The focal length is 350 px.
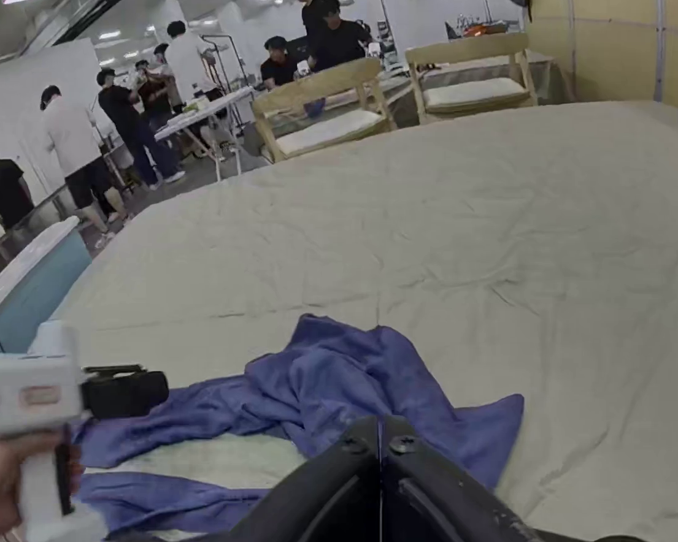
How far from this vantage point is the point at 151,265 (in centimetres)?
80.6

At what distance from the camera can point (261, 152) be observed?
2.208m

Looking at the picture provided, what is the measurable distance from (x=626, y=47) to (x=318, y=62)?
99.35 inches

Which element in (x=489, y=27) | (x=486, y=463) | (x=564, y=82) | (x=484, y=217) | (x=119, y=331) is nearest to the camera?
(x=486, y=463)

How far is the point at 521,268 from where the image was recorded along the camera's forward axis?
16.17 inches

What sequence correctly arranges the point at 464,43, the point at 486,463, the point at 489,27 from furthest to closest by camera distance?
the point at 489,27, the point at 464,43, the point at 486,463

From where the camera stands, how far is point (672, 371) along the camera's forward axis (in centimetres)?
22.5

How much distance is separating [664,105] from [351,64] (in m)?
1.106

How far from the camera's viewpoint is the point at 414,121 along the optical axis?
1813 mm

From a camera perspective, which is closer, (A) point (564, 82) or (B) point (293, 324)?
(B) point (293, 324)

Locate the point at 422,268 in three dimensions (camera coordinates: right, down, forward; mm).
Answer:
(116, -3, 474)

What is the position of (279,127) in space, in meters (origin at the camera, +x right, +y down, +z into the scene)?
(-0.384, -0.878, 2.025)

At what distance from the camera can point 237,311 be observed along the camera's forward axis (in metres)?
0.541

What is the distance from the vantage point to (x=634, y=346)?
266mm

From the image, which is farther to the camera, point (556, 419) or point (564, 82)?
point (564, 82)

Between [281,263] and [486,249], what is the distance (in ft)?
1.118

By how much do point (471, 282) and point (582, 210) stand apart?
24.2 centimetres

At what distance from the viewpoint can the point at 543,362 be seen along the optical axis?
0.303 metres

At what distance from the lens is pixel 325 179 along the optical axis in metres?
0.845

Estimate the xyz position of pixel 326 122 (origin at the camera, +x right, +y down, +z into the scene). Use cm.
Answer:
(-7.5, -70.8, 156.9)

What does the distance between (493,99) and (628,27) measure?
93.1 centimetres

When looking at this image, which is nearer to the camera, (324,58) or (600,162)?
(600,162)

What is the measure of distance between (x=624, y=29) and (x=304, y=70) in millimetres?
2879
